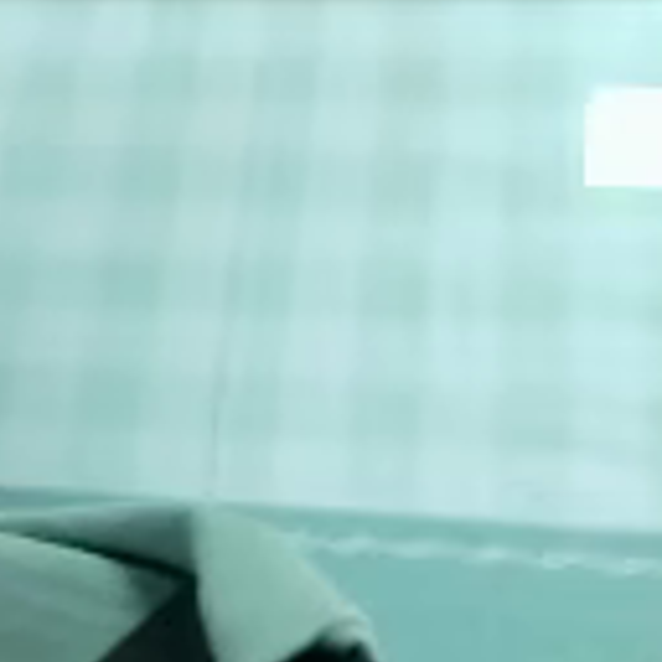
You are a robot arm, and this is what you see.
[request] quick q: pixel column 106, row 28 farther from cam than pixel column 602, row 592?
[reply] Yes.
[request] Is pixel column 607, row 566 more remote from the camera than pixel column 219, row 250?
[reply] No.
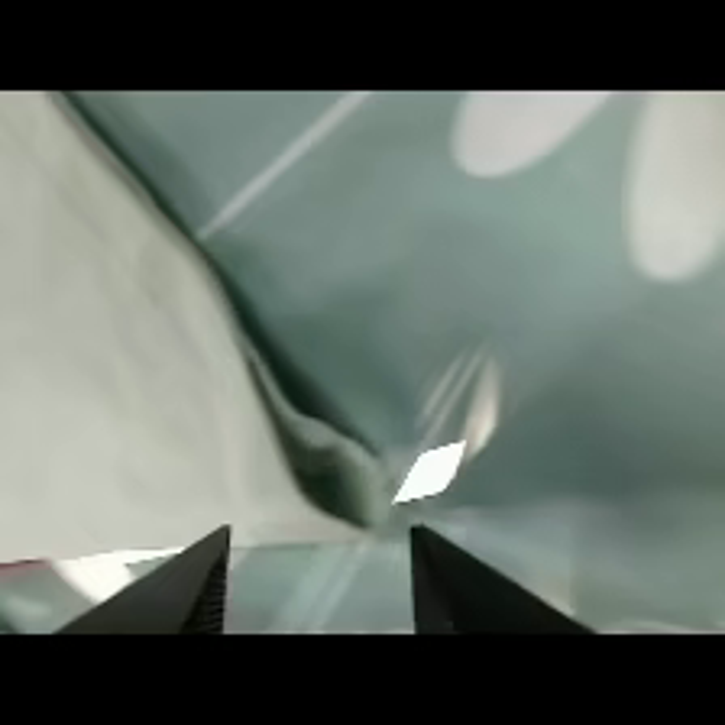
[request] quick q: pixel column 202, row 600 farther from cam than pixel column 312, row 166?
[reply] Yes.
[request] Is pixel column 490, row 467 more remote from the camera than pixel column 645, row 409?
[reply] Yes.
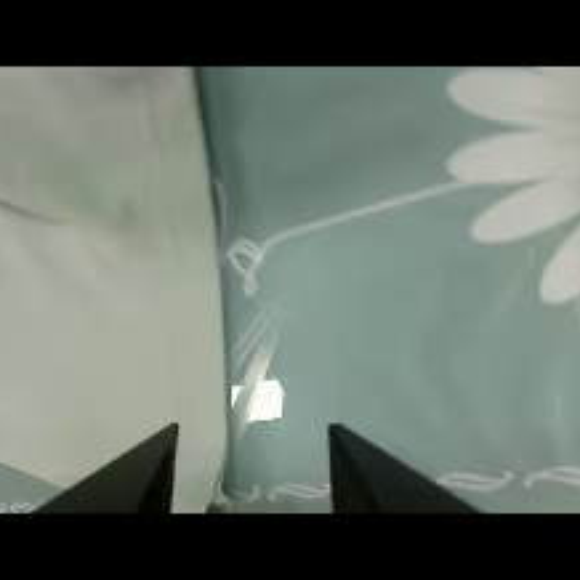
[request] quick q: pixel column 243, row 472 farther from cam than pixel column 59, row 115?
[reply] Yes.
